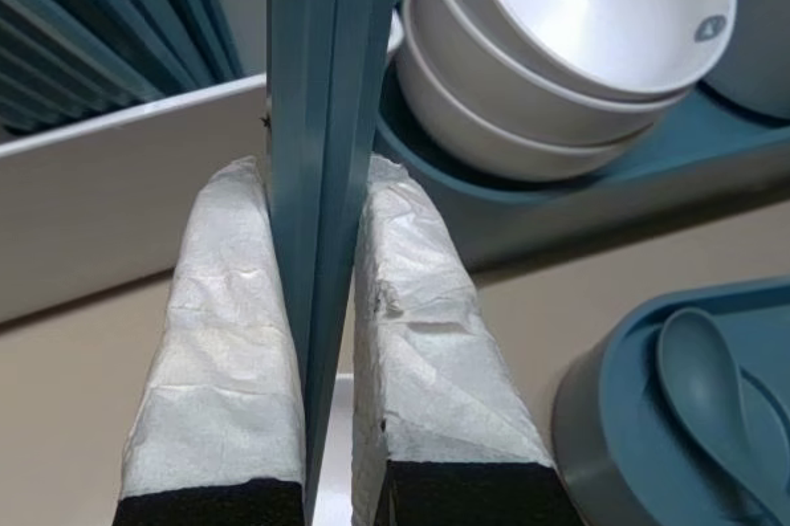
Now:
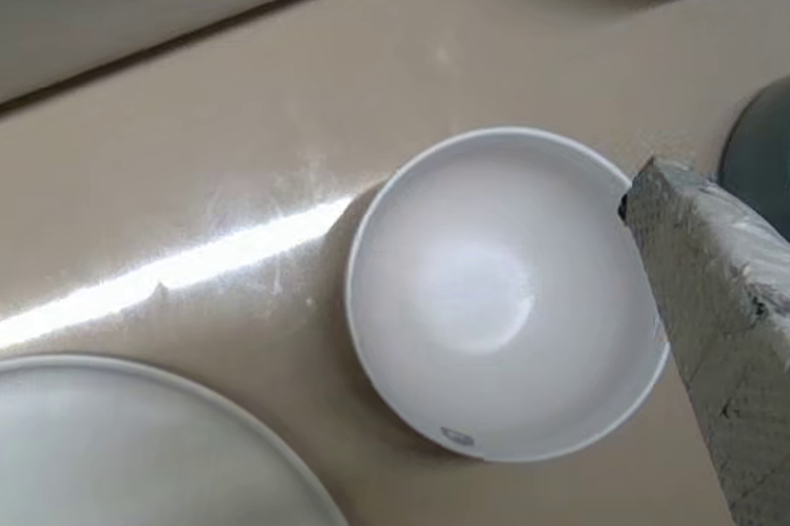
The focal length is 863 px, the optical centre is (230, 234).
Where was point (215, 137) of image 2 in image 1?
[89, 403]
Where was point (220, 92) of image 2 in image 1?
[96, 361]
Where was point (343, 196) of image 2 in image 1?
hidden
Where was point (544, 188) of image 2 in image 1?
hidden
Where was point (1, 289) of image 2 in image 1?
out of view
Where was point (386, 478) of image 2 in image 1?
out of view
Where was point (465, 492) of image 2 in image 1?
out of view
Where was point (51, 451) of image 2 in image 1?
out of view
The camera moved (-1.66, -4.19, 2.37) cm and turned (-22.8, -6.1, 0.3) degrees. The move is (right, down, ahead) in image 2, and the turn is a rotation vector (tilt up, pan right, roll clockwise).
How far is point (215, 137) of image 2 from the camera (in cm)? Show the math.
Match in image 1: (89, 403)
Lens distortion: small
Without the rotation = (89, 403) rotated by (22.8, 6.1, -0.3) degrees = (183, 55)
Parallax in y = 55 - 137 = -82 px
Pixels from centre = 55 - 234 = -179 px
Depth = (focal length * move down - pixels from centre * move ahead) / parallax = (863 * (-4.19) - (-179) * 2.37) / (-82) = (-3615.97 - (-424.23)) / (-82) = -3191.74 / (-82) = 38.9 cm
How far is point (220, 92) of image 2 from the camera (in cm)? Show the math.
Match in image 1: (96, 361)
Lens distortion: small
Without the rotation = (96, 361) rotated by (22.8, 6.1, -0.3) degrees = (188, 13)
Parallax in y = 13 - 92 = -79 px
Pixels from centre = 13 - 234 = -221 px
Depth = (focal length * move down - pixels from centre * move ahead) / parallax = (863 * (-4.19) - (-221) * 2.37) / (-79) = (-3615.97 - (-523.77)) / (-79) = -3092.2 / (-79) = 39.1 cm
